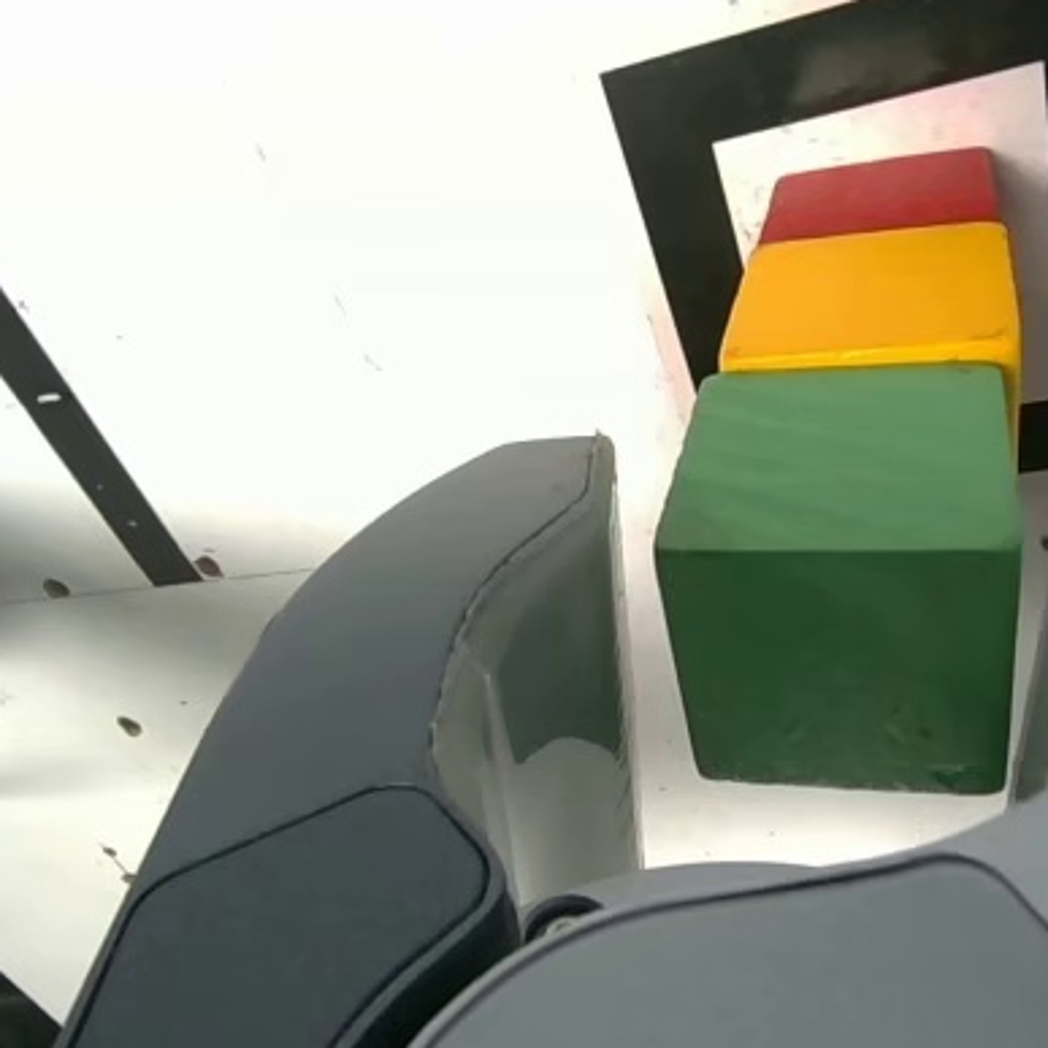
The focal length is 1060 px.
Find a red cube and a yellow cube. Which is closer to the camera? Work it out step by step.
Red cube: at (884, 185), depth ≈ 19.2 cm
Yellow cube: at (867, 301), depth ≈ 15.3 cm
Depths: 15.3 < 19.2
Answer: yellow cube
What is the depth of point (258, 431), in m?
0.28
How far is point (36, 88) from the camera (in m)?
0.23
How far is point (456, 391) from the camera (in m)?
0.26
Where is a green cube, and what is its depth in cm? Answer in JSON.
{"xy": [840, 575], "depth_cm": 11.0}
